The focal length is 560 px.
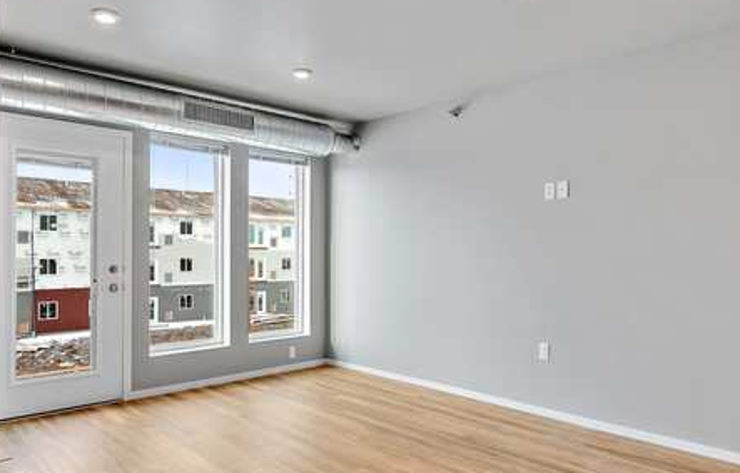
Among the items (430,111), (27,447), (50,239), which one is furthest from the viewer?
(430,111)

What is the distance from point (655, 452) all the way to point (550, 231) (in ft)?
5.42

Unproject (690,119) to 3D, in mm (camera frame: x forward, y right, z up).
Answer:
(3687, 2041, 745)

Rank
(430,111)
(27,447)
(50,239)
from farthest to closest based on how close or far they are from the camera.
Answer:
(430,111)
(50,239)
(27,447)

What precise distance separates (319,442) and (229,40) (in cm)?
272

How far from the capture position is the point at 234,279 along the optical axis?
5353 millimetres

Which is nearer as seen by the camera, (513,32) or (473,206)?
(513,32)

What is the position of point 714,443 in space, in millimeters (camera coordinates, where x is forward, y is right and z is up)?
(3543, 2117, -1282)

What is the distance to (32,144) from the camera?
4.07 metres

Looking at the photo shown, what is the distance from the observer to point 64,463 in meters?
3.16

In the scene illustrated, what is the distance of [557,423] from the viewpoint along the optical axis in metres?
4.18

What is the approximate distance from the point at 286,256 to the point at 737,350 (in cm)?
403

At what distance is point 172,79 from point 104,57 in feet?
2.00

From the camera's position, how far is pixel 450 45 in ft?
12.4

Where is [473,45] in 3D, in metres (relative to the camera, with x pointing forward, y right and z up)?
(3.78, 0.69, 1.27)

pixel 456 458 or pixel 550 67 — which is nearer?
pixel 456 458

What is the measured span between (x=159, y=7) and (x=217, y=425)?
2.79m

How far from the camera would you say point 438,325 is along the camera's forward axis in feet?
16.8

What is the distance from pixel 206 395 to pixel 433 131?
314 cm

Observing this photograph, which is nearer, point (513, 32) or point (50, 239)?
point (513, 32)

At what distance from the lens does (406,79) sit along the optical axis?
177 inches

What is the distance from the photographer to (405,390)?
510 centimetres

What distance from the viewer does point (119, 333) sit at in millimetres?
4517
